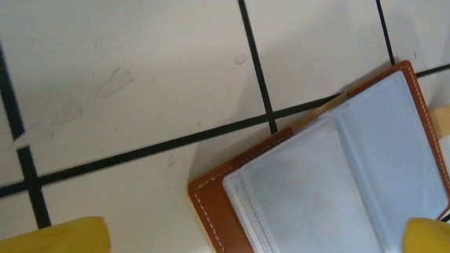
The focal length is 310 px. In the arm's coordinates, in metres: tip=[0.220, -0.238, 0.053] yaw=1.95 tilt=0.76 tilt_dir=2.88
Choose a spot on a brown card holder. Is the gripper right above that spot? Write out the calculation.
Brown card holder: pixel (228, 237)
Spot straight below the gripper: (205, 212)
Gap right in the picture ≈ 0.011 m
Gap up in the picture ≈ -0.011 m
Picture right, in the arm's axes = (cos(yaw), sin(yaw)) = (cos(1.95), sin(1.95)) = (-0.370, 0.929)
Picture up, in the arm's axes = (-sin(yaw), cos(yaw)) = (-0.929, -0.370)
Move = gap right · picture right + gap up · picture up = 0.011 · (-0.370, 0.929) + (-0.011) · (-0.929, -0.370) = (0.006, 0.014) m
Target = tip + move = (0.220, -0.238) + (0.006, 0.014) = (0.226, -0.224) m
Length of the move = √(0.006² + 0.014²) = 0.015 m
Lined up (within 0.02 m)? 0.015 < 0.02, so yes
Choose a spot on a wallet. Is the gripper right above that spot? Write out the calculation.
Wallet: pixel (304, 215)
Spot straight below the gripper: (205, 212)
Gap right in the picture ≈ 0.044 m
Gap up in the picture ≈ -0.003 m
Picture right, in the arm's axes = (cos(yaw), sin(yaw)) = (cos(1.95), sin(1.95)) = (-0.370, 0.929)
Picture up, in the arm's axes = (-sin(yaw), cos(yaw)) = (-0.929, -0.370)
Move = gap right · picture right + gap up · picture up = 0.044 · (-0.370, 0.929) + (-0.003) · (-0.929, -0.370) = (-0.013, 0.042) m
Target = tip + move = (0.220, -0.238) + (-0.013, 0.042) = (0.207, -0.196) m
Length of the move = √((-0.013)² + 0.042²) = 0.044 m
Lined up (within 0.02 m)? 0.044 ≥ 0.02, so no
